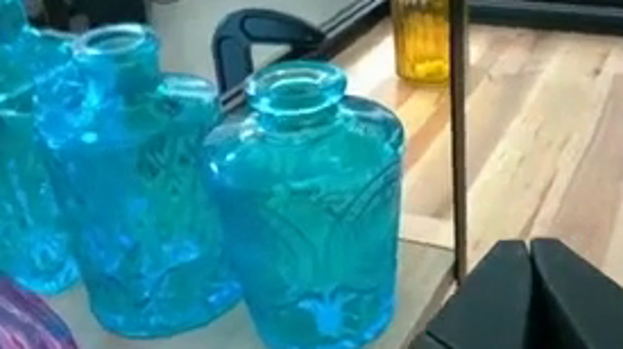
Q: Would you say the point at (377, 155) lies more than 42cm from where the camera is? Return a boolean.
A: False
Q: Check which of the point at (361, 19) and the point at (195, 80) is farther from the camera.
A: I'd go with the point at (361, 19).
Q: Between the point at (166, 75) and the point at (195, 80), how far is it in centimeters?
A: roughly 1.0cm
